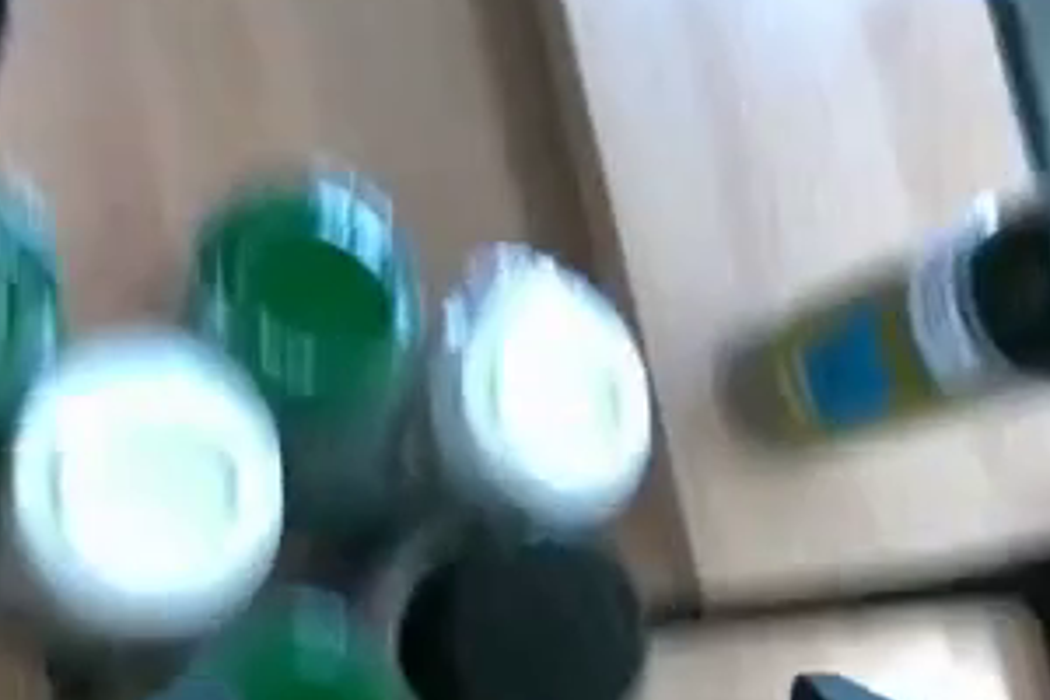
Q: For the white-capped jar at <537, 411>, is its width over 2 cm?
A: Yes
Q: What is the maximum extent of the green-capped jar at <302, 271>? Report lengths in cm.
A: Roughly 6.8 cm
